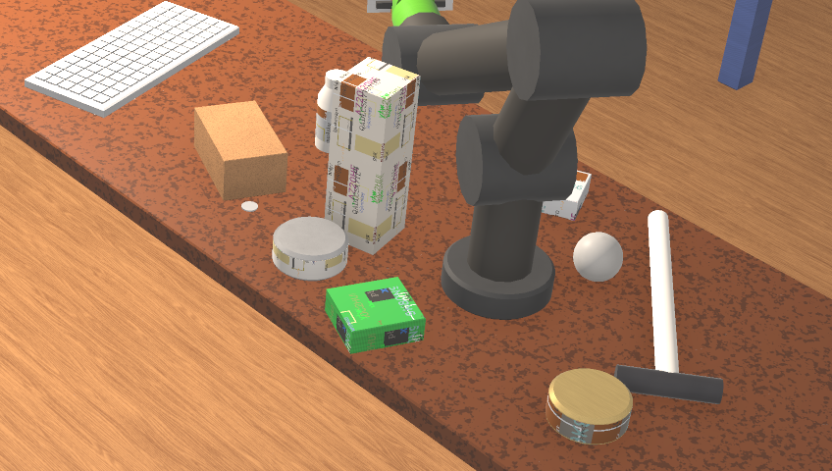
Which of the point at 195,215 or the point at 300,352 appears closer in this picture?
the point at 195,215

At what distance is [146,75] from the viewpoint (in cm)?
202.5

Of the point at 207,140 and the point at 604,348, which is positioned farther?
the point at 207,140

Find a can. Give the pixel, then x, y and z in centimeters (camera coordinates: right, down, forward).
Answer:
(589, 406), at (17.2, 17.0, 151.5)

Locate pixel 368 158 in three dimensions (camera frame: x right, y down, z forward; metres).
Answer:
(-0.053, -0.085, 1.693)

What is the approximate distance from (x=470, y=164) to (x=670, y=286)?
0.285 meters

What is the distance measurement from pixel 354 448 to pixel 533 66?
1166 millimetres

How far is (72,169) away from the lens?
187.8 centimetres

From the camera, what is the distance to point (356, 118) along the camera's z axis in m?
1.676

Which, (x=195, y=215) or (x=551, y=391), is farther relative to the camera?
(x=195, y=215)

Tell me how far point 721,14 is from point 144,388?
203.3 centimetres

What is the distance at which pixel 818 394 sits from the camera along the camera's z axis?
5.317ft

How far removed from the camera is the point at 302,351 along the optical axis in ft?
8.625

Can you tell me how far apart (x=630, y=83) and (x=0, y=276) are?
1619 mm

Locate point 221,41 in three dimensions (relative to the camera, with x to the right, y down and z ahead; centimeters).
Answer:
(-27.2, -27.1, 213.9)

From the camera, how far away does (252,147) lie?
1.820 m

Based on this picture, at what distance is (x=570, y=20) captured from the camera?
139.4 centimetres

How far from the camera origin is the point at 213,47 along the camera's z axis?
2.126m
